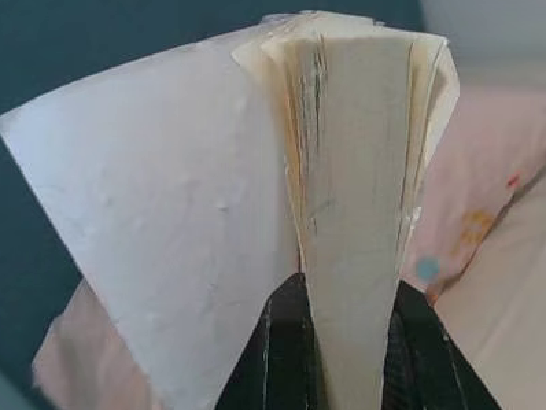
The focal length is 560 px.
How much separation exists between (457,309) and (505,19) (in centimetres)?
56.6

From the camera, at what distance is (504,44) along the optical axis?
925mm

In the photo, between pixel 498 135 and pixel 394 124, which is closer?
pixel 394 124

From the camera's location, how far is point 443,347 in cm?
7.4

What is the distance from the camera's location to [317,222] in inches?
3.07

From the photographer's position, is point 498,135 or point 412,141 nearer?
point 412,141

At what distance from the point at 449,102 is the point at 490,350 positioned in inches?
18.81

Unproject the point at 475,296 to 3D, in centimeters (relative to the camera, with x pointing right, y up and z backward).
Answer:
(20.5, -9.3, -55.5)

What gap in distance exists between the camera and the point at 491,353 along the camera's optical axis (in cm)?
49.7

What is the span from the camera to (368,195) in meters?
0.077

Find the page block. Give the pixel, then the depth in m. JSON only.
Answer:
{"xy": [355, 174], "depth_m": 0.077}

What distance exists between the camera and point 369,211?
77mm

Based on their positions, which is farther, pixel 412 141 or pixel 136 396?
pixel 136 396

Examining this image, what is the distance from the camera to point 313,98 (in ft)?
0.256

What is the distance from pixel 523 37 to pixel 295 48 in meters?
0.942

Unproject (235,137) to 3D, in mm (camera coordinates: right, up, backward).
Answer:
(-7, 13, -108)

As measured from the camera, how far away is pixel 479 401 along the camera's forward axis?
70mm
